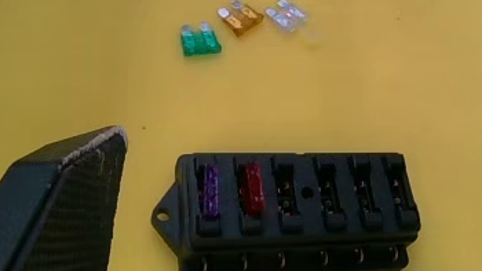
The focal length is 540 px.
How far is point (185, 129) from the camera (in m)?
0.229
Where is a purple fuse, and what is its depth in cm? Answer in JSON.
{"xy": [210, 183], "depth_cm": 19.2}
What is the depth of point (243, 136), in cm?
23.3
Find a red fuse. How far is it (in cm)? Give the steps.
Location: (252, 183)
Edge pixels: (247, 163), (255, 218)
Apparent span = √((255 - 247)² + (218 - 163)²) = 56 px
True span ≈ 2.0 cm
Depth = focal length × true span / apparent span = 540 × 2.0 / 56 = 19.3 cm
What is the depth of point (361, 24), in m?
0.282
